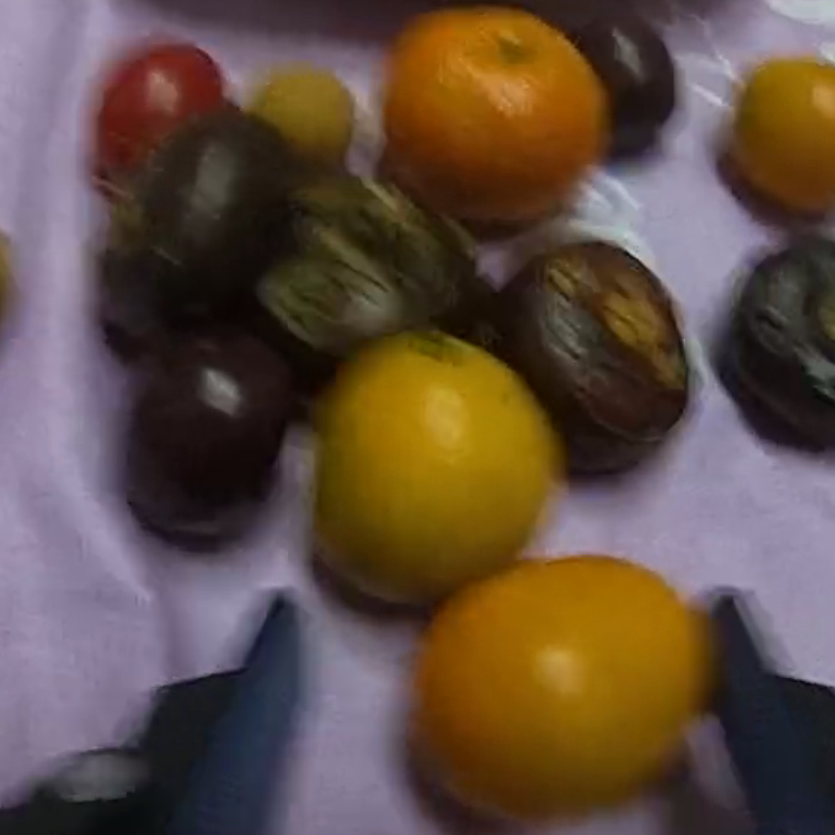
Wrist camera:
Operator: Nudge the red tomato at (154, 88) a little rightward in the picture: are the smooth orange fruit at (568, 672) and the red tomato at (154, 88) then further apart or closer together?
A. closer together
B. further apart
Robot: A
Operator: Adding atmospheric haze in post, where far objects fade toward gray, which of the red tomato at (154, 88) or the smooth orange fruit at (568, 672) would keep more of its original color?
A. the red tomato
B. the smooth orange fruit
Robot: B
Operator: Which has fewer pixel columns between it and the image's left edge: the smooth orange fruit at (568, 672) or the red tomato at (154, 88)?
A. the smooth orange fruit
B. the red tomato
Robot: B
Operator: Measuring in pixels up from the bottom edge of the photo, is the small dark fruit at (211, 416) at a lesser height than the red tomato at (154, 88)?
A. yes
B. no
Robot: A
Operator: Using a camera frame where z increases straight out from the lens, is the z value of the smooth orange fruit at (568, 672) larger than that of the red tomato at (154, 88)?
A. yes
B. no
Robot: B
